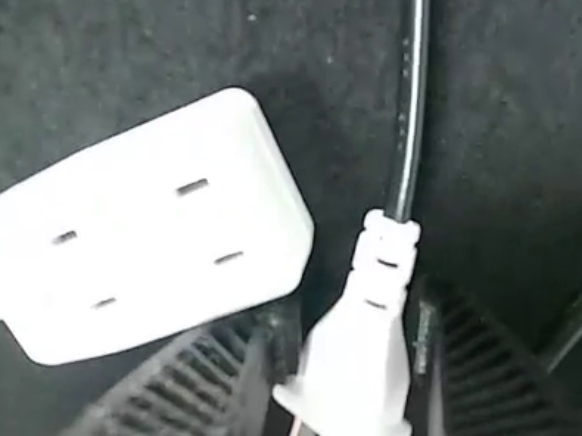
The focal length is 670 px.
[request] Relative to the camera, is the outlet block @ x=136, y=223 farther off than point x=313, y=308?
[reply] no
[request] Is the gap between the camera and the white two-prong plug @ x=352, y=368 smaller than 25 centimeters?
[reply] yes
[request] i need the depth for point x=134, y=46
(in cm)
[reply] 10.3 centimeters
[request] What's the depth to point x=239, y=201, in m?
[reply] 0.097 meters
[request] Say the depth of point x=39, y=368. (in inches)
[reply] 5.4 inches
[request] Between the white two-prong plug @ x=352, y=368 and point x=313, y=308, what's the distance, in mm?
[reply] 13 millimeters
